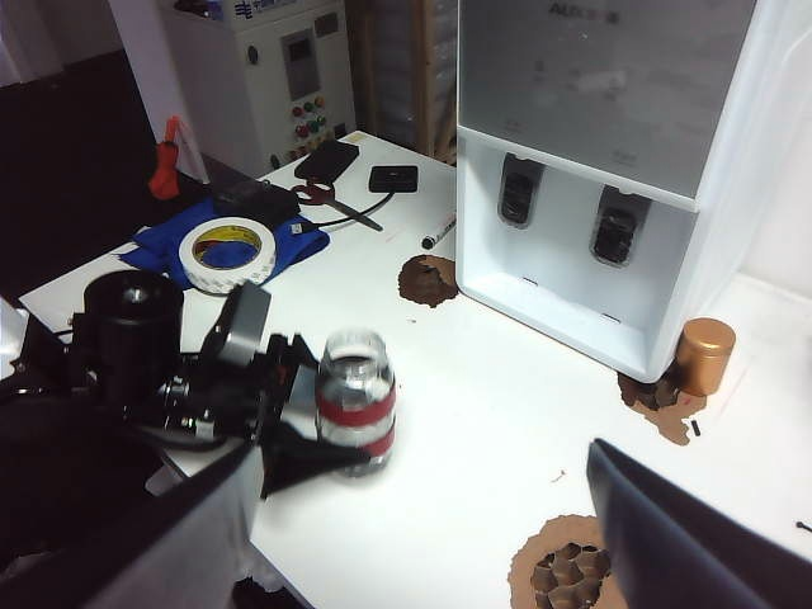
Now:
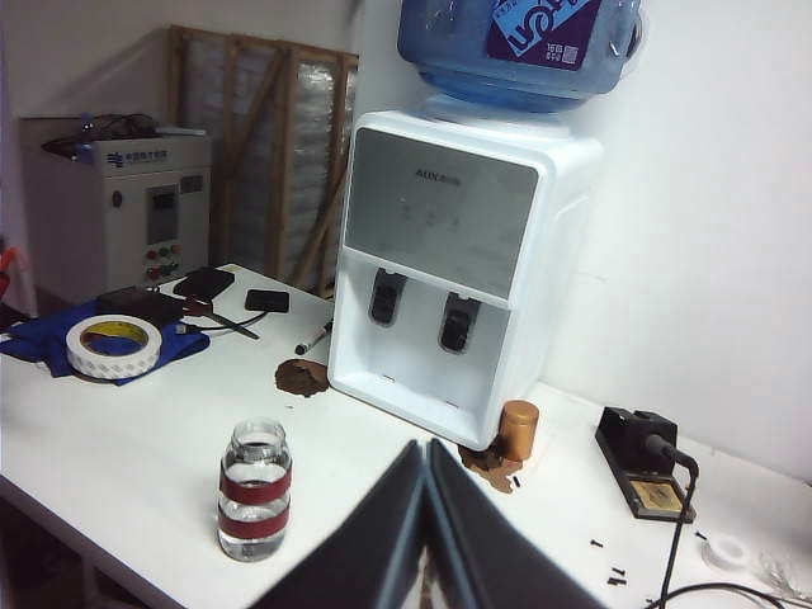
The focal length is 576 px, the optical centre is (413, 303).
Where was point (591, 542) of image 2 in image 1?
[797, 525]
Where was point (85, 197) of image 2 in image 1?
[224, 57]
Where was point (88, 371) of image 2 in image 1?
[203, 286]
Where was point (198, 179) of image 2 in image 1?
[332, 17]
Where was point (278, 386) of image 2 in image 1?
[401, 292]
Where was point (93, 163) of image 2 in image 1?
[223, 17]
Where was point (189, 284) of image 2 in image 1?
[311, 164]
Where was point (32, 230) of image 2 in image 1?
[187, 97]
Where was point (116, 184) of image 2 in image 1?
[249, 38]
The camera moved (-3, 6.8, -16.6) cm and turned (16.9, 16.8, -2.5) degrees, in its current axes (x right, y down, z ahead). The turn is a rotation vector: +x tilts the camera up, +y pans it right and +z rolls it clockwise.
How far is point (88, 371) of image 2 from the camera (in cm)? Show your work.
Match in image 1: (203, 286)
Lens distortion: small
With the camera's turn undone = (203, 286) rotated by (-16.9, -16.8, 2.5) degrees = (-35, 458)
Parallax in x = -35 - 88 = -123 px
Pixels from centre = -35 - 413 = -448 px
Depth = (focal length * move right - pixels from centre * move ahead) / parallax = (576 * (-3) - (-448) * (-16.6)) / (-123) = (-1728 - 7436.8) / (-123) = -9164.8 / (-123) = 74.5 cm
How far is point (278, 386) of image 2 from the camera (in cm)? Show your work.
Match in image 1: (401, 292)
Lens distortion: small
With the camera's turn undone = (401, 292) rotated by (-16.9, -16.8, 2.5) degrees = (217, 467)
Parallax in y = 467 - 386 = 81 px
Pixels from centre = 467 - 303 = 164 px
Depth = (focal length * move down - pixels from centre * move ahead) / parallax = (576 * 6.8 - 164 * (-16.6)) / 81 = (3916.8 - (-2722.4)) / 81 = 6639.2 / 81 = 82.0 cm
